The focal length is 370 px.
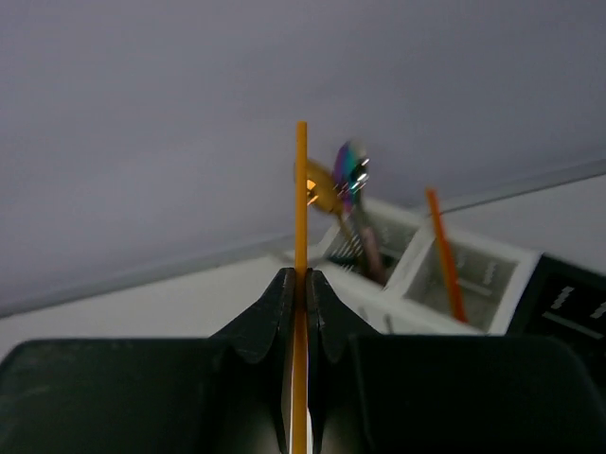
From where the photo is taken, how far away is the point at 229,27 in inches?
12.93

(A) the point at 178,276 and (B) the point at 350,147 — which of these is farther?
(A) the point at 178,276

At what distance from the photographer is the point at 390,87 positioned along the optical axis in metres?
0.394

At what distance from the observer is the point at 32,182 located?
0.450 metres

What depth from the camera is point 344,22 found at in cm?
33.4

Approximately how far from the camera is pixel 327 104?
0.403m

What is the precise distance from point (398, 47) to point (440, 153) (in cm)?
16.7

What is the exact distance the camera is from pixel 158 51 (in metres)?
0.339

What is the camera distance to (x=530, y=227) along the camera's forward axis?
475mm

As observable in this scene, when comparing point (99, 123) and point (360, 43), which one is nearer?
point (360, 43)

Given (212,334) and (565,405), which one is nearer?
(565,405)

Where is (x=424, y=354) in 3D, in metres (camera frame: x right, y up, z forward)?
(0.011, -0.011, 0.033)

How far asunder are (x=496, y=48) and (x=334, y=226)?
241 millimetres

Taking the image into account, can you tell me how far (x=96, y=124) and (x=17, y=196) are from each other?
173 millimetres

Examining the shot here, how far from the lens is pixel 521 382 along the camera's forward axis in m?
0.031

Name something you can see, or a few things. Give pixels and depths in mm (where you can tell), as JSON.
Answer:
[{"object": "gold spoon", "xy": [322, 189], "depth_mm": 381}, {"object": "iridescent spoon", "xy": [352, 165], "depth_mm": 387}, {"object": "thin orange utensil", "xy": [301, 189]}, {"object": "white container", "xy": [454, 273], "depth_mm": 358}]

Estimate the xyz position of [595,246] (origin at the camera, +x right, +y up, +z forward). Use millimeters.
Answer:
(353, -25, 440)

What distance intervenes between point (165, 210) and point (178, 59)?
8.94 inches
